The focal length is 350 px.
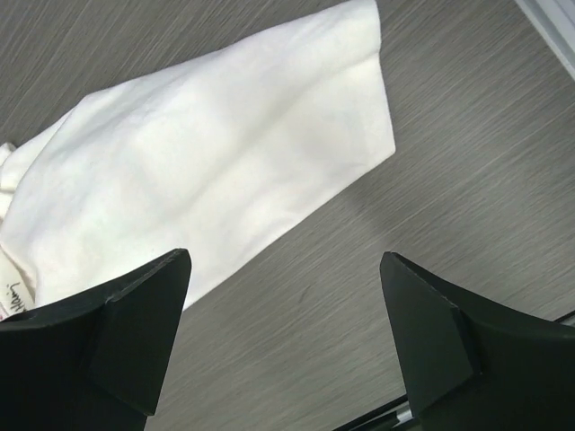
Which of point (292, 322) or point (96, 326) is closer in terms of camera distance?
point (96, 326)

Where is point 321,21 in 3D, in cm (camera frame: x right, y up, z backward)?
(2.6, 15.7, -28.2)

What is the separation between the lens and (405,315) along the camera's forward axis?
11.8 cm

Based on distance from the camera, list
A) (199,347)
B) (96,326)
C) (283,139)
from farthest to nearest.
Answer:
(199,347), (283,139), (96,326)

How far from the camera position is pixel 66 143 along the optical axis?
0.35 metres

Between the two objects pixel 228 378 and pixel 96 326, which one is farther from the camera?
pixel 228 378

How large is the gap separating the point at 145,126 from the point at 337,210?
19.7 cm

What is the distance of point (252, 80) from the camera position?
1.029 feet

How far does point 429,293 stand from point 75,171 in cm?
36.5

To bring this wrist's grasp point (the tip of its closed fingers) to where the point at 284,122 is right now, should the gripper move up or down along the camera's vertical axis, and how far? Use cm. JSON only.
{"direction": "up", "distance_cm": 10.2}

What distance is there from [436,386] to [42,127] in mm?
442

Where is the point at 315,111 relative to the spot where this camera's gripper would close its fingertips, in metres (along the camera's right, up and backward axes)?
(0.027, 0.109, -0.160)

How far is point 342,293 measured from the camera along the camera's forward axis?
0.35m

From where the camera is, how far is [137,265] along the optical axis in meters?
0.39

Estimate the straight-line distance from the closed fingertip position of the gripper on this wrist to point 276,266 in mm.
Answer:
213

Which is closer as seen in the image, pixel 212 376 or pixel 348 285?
pixel 348 285

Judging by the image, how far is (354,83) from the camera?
296 mm

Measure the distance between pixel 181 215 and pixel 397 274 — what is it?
0.922 feet

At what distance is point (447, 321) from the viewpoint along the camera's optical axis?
3.41 inches

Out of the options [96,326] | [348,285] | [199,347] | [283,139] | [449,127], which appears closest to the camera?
[96,326]

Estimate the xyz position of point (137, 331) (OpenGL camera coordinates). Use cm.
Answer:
(-4.3, -3.3, -10.0)

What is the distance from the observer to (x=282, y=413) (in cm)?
40.5

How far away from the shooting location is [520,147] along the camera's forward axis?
28.5cm

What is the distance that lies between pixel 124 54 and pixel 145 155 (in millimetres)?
101

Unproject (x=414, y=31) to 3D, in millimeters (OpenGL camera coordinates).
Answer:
(101, 148, -281)

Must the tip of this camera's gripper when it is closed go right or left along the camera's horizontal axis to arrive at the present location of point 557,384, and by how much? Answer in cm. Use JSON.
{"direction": "right", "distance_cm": 4.6}

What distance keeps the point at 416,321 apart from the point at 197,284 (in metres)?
0.31
